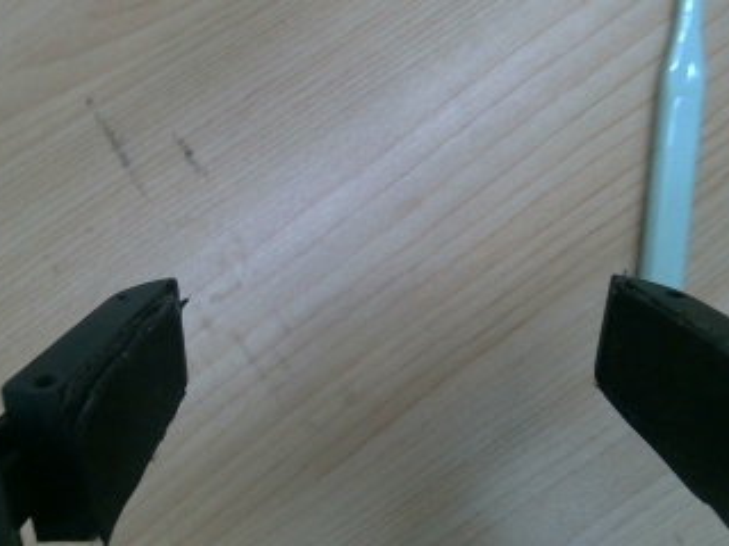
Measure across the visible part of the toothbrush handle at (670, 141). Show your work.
Real span ≈ 1.4 cm
Edge pixels: (653, 140), (698, 145)
Apparent span = √((698 − 653)² + (145 − 140)²) = 45 px
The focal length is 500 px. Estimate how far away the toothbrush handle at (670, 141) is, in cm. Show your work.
Distance from the camera = focal length × real span ÷ apparent span = 500 × 1.4 ÷ 45 = 15.6 cm
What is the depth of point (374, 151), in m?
0.169
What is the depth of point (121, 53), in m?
0.177
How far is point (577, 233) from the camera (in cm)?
16.4
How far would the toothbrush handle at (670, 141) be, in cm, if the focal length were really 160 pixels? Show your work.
Distance from the camera = focal length × real span ÷ apparent span = 160 × 1.4 ÷ 45 = 5.0 cm
